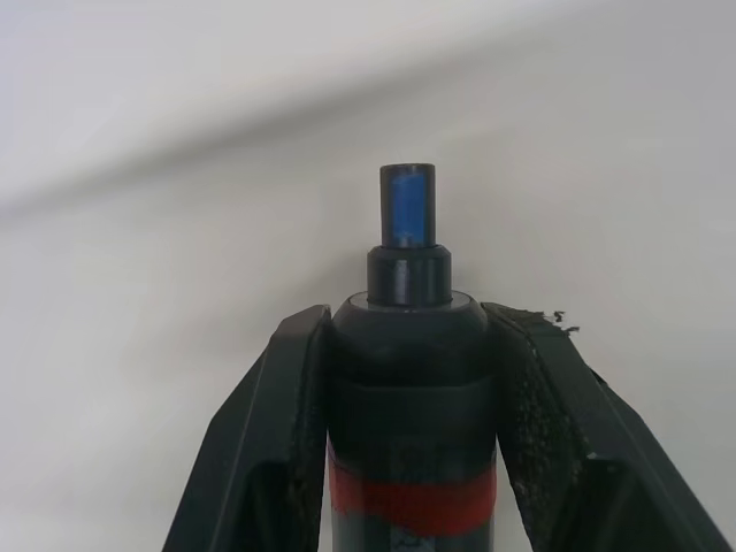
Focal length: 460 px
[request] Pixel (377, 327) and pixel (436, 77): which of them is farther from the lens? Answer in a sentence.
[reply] It would be pixel (436, 77).
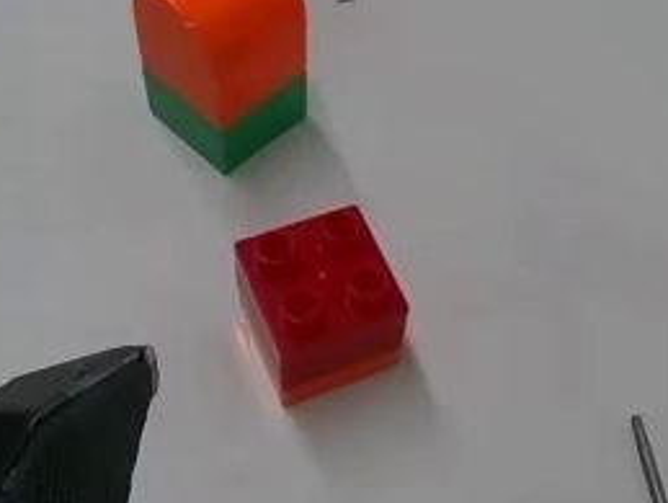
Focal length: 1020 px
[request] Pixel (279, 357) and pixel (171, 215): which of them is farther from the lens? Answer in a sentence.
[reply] It would be pixel (171, 215).
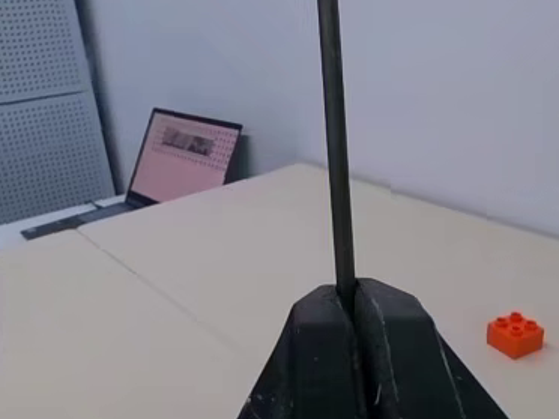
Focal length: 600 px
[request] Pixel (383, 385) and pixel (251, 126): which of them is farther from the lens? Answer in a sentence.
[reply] It would be pixel (251, 126).
